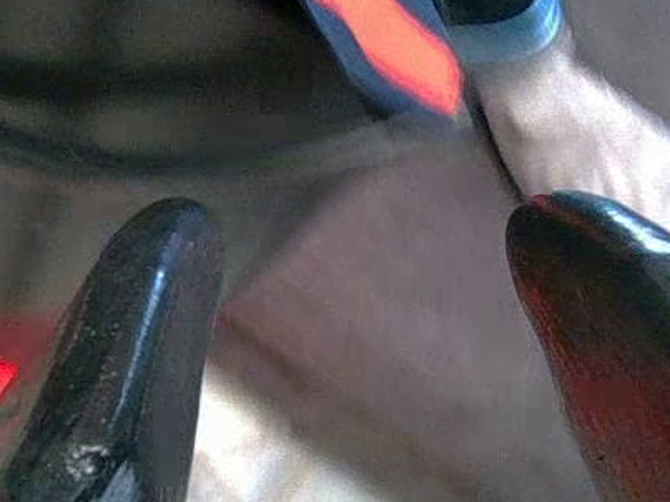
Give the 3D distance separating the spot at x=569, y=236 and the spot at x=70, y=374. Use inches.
approx. 2.5 in
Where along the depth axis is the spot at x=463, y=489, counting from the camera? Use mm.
approx. 804 mm
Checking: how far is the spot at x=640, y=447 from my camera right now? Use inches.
approx. 2.9 in
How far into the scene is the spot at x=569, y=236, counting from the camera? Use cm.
approx. 9.1 cm
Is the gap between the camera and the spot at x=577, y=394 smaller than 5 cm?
nope
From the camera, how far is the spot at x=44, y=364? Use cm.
approx. 6.2 cm
